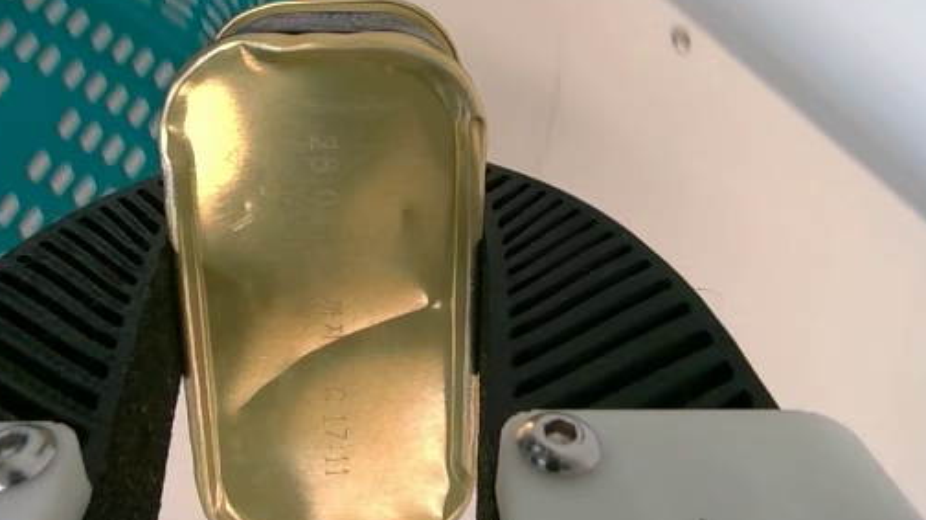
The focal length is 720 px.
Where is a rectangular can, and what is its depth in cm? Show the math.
Position in the image: (324, 129)
Opposite edges: (181, 281), (473, 272)
Size in pixels = √((473 - 181)² + (281 - 272)²) = 292 px
Actual size ≈ 4.5 cm
Distance from the camera = focal length · actual size / size in pixels = 720 · 4.5 / 292 = 11.1 cm
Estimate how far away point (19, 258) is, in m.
0.104
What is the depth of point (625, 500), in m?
0.062
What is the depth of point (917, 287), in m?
0.477
